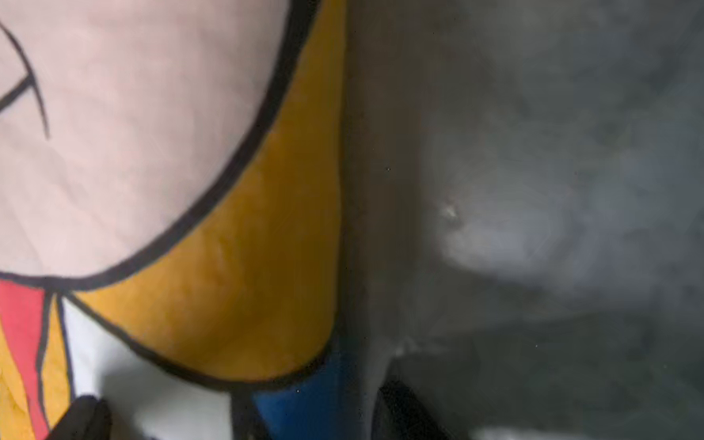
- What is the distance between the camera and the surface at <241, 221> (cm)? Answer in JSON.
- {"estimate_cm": 7.4}
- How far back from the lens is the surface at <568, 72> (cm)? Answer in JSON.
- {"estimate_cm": 6.8}
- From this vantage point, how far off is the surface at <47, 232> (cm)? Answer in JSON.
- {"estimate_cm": 8.5}
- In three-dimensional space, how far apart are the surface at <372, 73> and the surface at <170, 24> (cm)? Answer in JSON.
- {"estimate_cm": 3.2}
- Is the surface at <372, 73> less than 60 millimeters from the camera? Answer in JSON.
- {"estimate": false}
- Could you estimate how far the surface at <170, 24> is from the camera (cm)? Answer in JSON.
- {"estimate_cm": 5.9}
